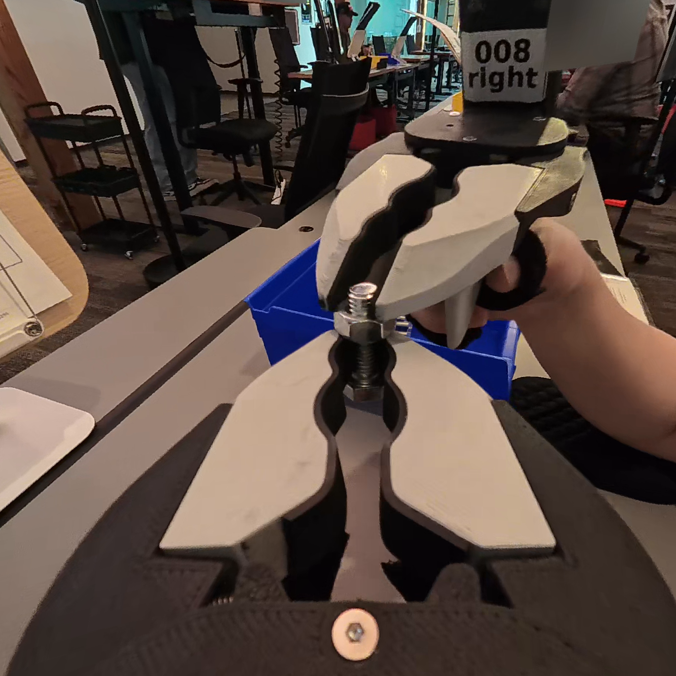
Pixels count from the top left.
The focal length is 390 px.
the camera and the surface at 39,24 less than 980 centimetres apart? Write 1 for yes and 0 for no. 1
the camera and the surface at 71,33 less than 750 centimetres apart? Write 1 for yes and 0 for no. 1
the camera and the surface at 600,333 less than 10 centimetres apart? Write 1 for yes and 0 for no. 0
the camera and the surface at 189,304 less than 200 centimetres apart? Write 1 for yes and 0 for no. 1
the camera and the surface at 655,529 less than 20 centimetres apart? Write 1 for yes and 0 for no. 0
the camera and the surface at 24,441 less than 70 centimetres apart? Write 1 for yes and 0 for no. 1
